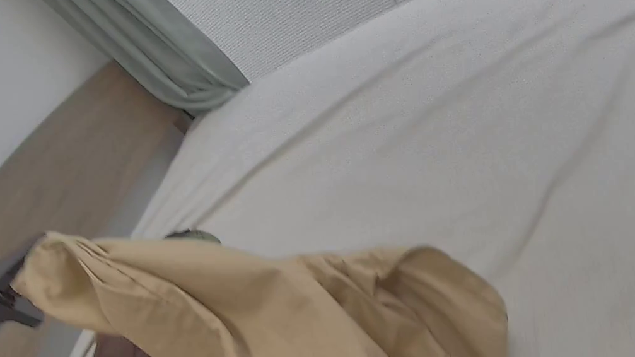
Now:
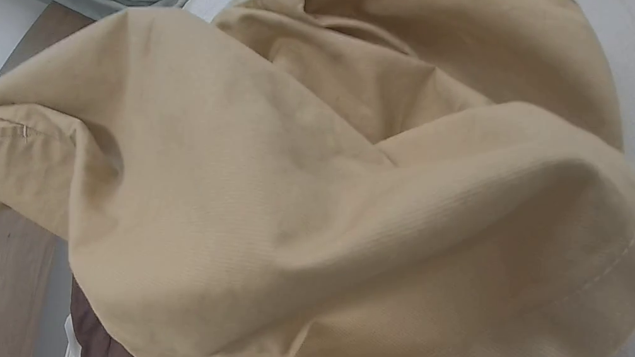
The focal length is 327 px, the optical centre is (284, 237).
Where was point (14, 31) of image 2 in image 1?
[69, 76]
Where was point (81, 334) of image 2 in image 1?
out of view
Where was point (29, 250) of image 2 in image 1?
hidden
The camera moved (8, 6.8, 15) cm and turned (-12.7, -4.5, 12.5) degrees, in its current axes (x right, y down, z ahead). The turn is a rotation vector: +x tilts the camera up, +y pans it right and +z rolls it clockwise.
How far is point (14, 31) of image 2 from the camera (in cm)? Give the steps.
Match in image 1: (69, 76)
Lens distortion: too large to triangulate
Estimated depth: about 85.4 cm
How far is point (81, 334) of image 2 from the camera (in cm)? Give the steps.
Match in image 1: out of view, so can't triangulate
Estimated depth: about 48.6 cm
